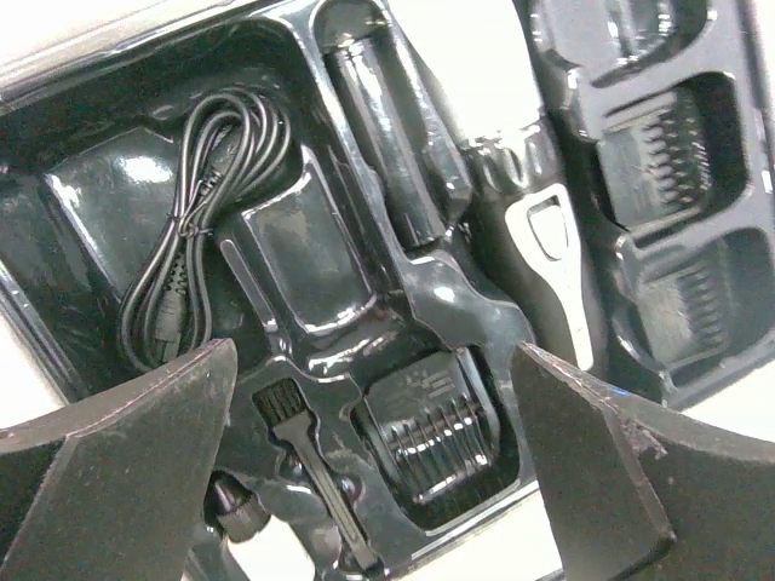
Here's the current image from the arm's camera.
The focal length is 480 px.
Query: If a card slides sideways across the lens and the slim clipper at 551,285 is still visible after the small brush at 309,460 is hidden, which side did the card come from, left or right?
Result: left
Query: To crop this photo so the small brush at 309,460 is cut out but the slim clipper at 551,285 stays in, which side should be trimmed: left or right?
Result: left
